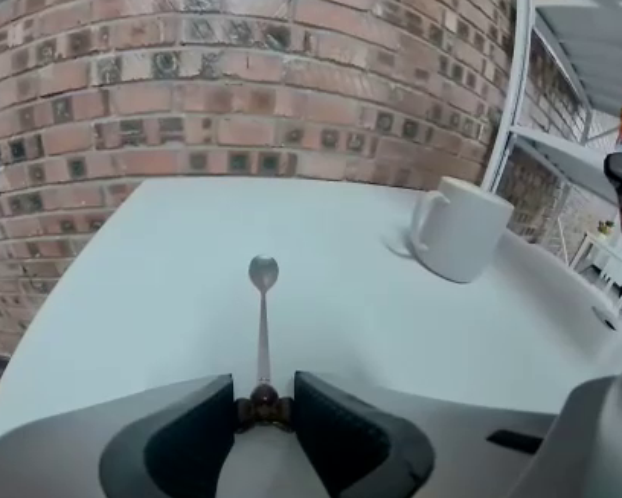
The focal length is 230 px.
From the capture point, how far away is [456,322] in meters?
0.19

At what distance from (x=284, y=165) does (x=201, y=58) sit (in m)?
0.25

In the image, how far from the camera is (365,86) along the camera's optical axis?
425 millimetres

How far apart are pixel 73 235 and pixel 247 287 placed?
19.48 inches

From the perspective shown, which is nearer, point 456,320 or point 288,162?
point 456,320

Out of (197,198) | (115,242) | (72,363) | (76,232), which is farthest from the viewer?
(76,232)

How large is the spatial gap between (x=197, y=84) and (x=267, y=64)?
129 millimetres

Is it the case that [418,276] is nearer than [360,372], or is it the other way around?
[360,372]

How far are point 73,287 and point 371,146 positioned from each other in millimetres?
564

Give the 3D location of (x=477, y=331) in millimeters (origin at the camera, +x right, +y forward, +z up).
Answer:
(149, 181, -70)

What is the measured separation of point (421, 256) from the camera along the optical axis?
0.813 ft

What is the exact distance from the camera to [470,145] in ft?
1.97

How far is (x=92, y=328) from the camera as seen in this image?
0.11m

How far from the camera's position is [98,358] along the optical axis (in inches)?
3.65

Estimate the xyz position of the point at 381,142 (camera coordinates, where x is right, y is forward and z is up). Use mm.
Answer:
(166, 504, 242)

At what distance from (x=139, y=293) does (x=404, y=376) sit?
7.74 inches

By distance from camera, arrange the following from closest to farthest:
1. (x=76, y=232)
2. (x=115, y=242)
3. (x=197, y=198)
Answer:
(x=115, y=242), (x=197, y=198), (x=76, y=232)

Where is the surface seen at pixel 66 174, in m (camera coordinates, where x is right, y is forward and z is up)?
(-0.464, 0.284, 0.154)

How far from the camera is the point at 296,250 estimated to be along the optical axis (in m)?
0.23

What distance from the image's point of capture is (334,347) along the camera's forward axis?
0.473ft

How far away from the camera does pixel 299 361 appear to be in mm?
130

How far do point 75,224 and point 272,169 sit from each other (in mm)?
446

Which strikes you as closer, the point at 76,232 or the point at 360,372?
the point at 360,372
